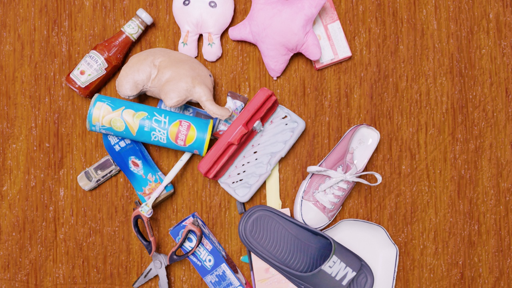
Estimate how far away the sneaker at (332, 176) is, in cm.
68.8
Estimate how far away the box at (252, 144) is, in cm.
68.5
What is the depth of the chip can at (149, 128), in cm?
66.7
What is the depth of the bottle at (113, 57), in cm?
71.9
